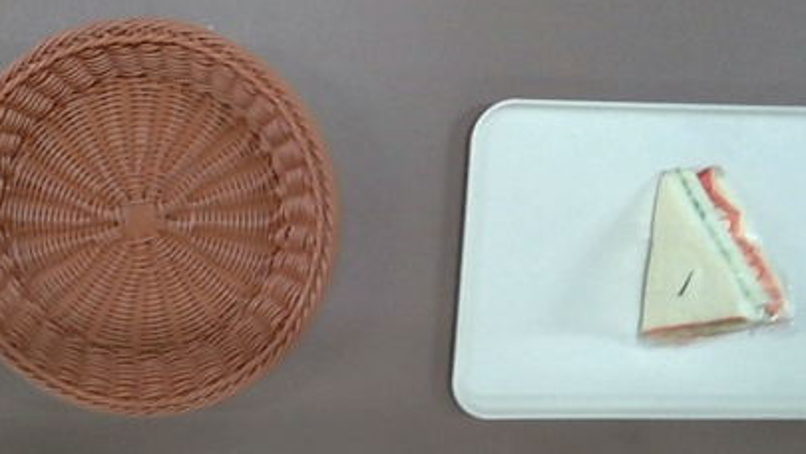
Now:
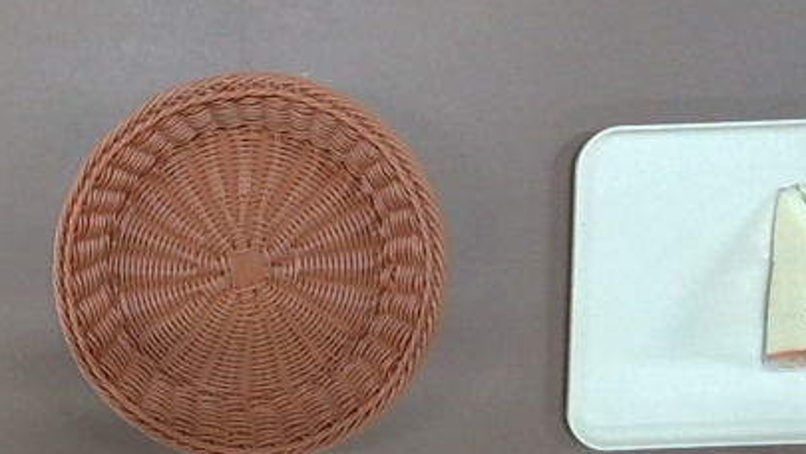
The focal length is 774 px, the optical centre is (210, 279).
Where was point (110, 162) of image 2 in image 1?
[3, 101]
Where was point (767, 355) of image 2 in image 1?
[642, 331]
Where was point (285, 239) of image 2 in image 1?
[181, 193]
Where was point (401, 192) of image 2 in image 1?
[296, 150]
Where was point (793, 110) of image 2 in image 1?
[677, 95]
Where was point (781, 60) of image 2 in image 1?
[668, 46]
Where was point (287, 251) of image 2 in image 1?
[182, 205]
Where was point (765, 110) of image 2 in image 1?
[651, 93]
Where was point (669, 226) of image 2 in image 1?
[557, 200]
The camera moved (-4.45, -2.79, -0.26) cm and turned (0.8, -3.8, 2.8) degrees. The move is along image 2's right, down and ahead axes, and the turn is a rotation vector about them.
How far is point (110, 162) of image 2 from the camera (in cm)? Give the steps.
In image 1: (3, 101)
Lens distortion: small
Corrected for the turn = (3, 101) rotated by (-0.8, 3.8, -2.8) degrees = (50, 124)
Shift in x = 50 − 110 = -60 px
Pixels from centre = 50 − 210 = -160 px
Depth = (focal length × move right − pixels from centre × move ahead) / shift = (774 × (-4.45) − (-160) × (-0.26)) / (-60) = (-3444.3 − 41.6) / (-60) = -3485.9 / (-60) = 58.1 cm
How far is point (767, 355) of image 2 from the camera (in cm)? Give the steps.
In image 1: (642, 331)
Lens distortion: small
Corrected for the turn = (642, 331) rotated by (-0.8, 3.8, -2.8) degrees = (715, 321)
Shift in x = 715 − 767 = -52 px
Pixels from centre = 715 − 210 = 505 px
Depth = (focal length × move right − pixels from centre × move ahead) / shift = (774 × (-4.45) − 505 × (-0.26)) / (-52) = (-3444.3 − (-131.3)) / (-52) = -3313 / (-52) = 63.7 cm
